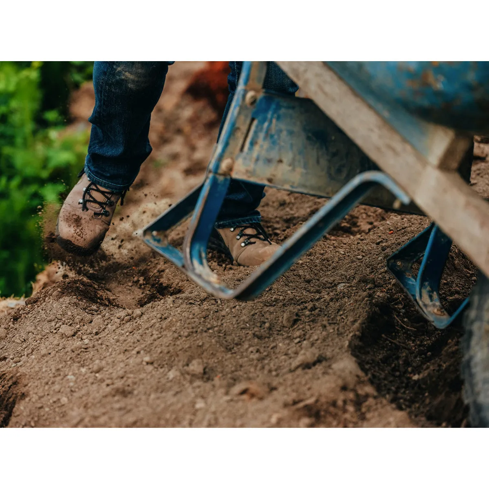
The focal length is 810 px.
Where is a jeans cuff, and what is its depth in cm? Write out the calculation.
Pixel: (105, 182)
Endpoints: (83, 170), (128, 190)
Size in the image = √((128 - 83)² + (190 - 170)²) = 49 px
True size ≈ 11.9 cm
Distance from the camera = focal length · true size / size in the image = 810 · 11.9 / 49 = 196.7 cm
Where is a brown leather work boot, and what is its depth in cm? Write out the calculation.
Pixel: (85, 217)
Endpoints: (69, 252), (100, 187)
Size in the image = √((100 - 69)² + (252 - 187)²) = 72 px
True size ≈ 17.8 cm
Distance from the camera = focal length · true size / size in the image = 810 · 17.8 / 72 = 200.2 cm
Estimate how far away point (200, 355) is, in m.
1.61
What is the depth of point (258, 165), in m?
1.55
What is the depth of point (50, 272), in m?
2.19
